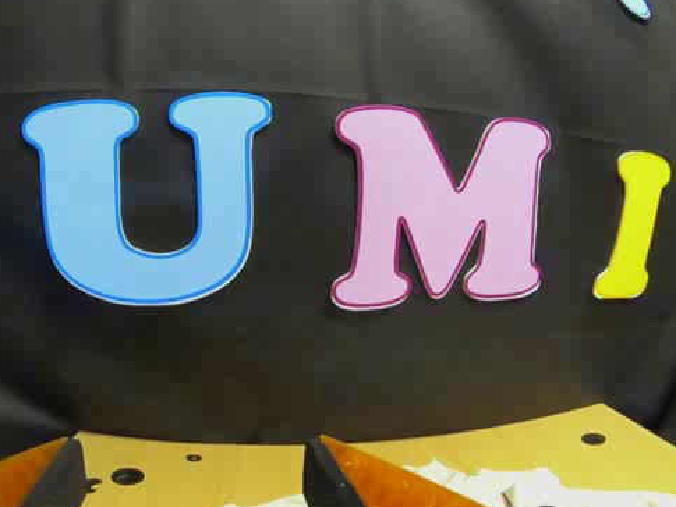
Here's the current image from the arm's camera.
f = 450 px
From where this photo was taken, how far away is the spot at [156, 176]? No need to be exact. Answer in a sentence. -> Along the camera's viewing axis, the spot at [156, 176] is 54 centimetres out.
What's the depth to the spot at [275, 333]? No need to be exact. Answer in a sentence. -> The distance between the lens and the spot at [275, 333] is 64 centimetres.
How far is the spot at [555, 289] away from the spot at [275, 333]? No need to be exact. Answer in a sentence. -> The distance separating the spot at [555, 289] and the spot at [275, 333] is roughly 49 centimetres.
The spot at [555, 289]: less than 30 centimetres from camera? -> No
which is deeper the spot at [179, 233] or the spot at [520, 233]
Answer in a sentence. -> Comparing the spot at [520, 233] and the spot at [179, 233], the more distant object is the spot at [520, 233].
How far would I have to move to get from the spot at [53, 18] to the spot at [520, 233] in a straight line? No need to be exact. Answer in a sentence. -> Measured in 3D, the distance from the spot at [53, 18] to the spot at [520, 233] is 79 centimetres.
